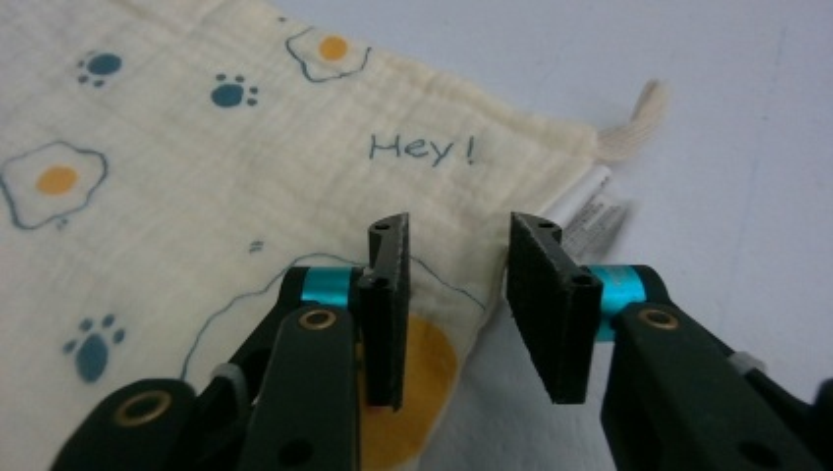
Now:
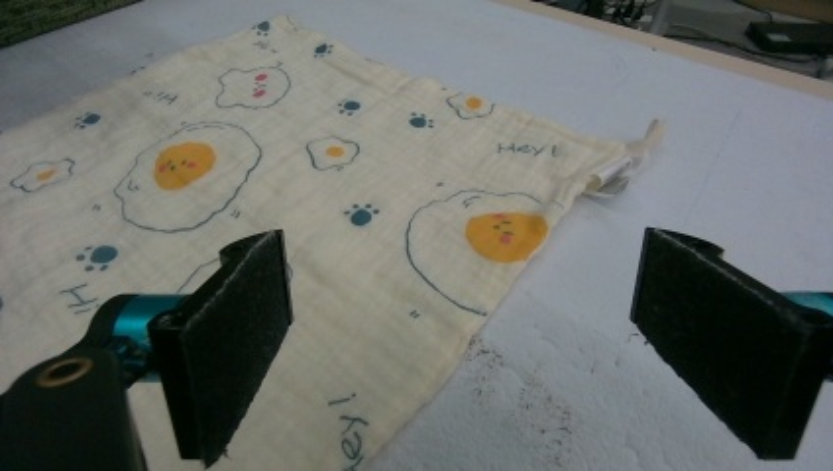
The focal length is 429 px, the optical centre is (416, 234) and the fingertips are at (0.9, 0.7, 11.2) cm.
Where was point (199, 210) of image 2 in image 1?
out of view
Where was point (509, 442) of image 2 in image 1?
out of view
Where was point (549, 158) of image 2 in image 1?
[461, 168]
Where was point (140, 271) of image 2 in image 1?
out of view
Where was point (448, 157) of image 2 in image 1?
[277, 176]
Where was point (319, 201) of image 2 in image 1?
[20, 318]
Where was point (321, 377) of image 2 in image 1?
out of view
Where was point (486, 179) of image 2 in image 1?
[342, 225]
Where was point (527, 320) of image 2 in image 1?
out of view
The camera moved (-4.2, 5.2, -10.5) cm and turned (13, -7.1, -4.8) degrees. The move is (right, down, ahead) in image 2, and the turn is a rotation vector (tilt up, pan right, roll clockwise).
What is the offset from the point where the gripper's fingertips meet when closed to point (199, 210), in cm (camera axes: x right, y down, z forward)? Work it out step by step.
Same point in image 1: out of view, so can't triangulate
Depth ≈ 21.2 cm
Right of the camera = (x - centre x) × depth / focal length = (199 - 416) × 21.2 / 429 = -10.7 cm
Down from the camera = (y - centre y) × depth / focal length = (210 - 234) × 21.2 / 429 = -1.2 cm
From the fingertips = (right, down, depth) - fingertips = (-10.7, -1.2, 21.2) - (0.9, 0.7, 11.2) = (-11.6, -1.9, 10.0) cm
Would closing now pinch that exact spot? no
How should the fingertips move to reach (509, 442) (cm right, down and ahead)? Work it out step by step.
Same point in image 1: out of view, so can't triangulate
Depth ≈ 14.1 cm
Right of the camera = (x - centre x) × depth / focal length = (509 - 416) × 14.1 / 429 = 3.1 cm
Down from the camera = (y - centre y) × depth / focal length = (442 - 234) × 14.1 / 429 = 6.8 cm
From the fingertips = (right, down, depth) - fingertips = (3.1, 6.8, 14.1) - (0.9, 0.7, 11.2) = (2.2, 6.1, 2.9) cm
Would closing now pinch that exact spot? no
